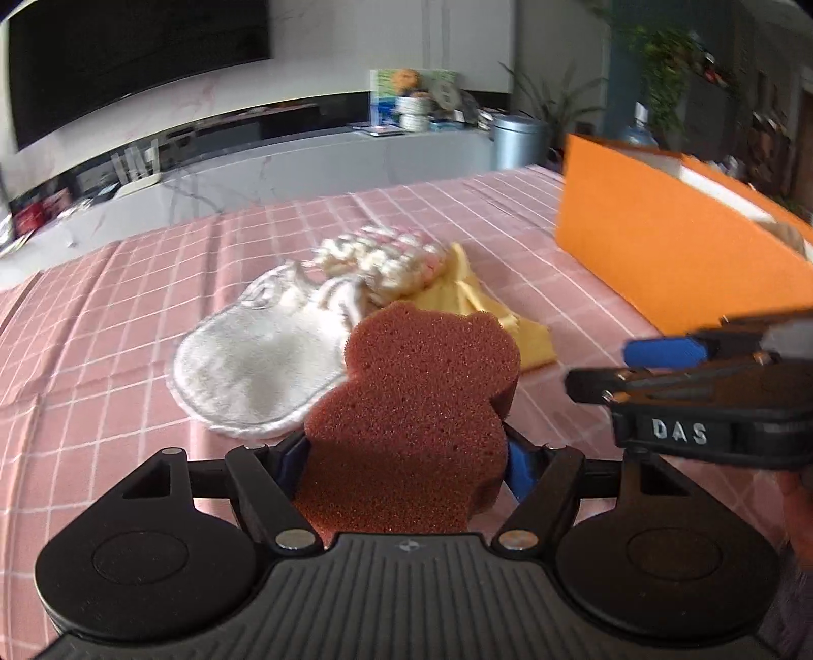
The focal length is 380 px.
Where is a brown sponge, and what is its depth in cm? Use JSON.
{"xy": [410, 450], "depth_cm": 11.5}
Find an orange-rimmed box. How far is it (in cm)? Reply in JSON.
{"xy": [670, 232], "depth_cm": 21.7}
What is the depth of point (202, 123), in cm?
120.3
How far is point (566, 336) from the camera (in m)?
0.255
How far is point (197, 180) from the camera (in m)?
1.137
